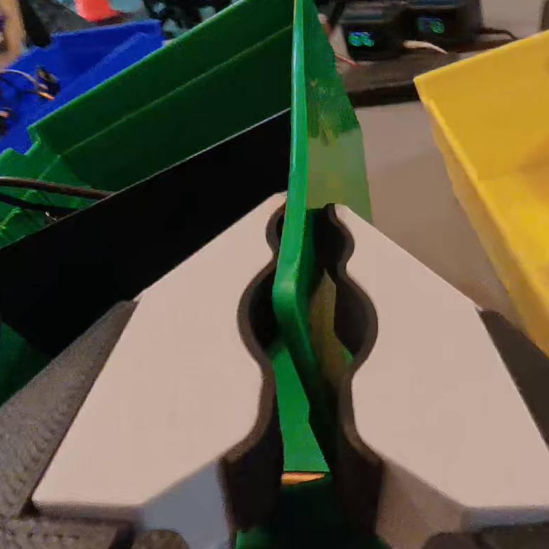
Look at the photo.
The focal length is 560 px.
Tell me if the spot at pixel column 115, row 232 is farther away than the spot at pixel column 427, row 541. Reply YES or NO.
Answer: YES.
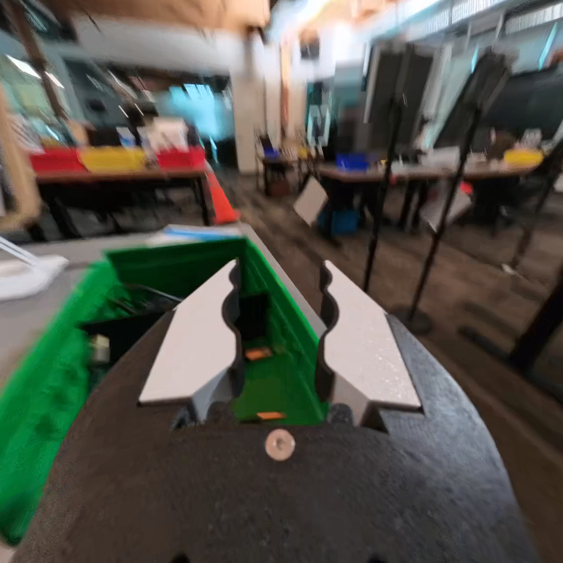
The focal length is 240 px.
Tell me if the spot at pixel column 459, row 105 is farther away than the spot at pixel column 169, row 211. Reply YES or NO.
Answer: NO.
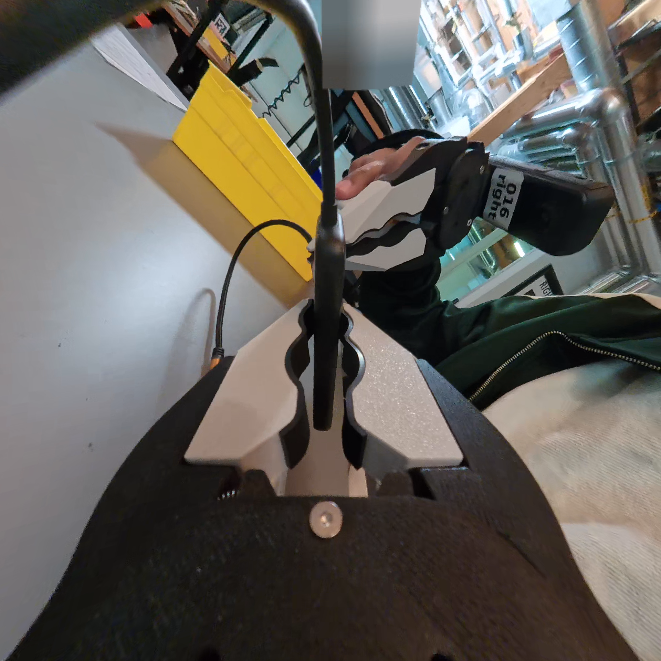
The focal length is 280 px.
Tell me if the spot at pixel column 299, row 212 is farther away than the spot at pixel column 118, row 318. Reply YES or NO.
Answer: YES.
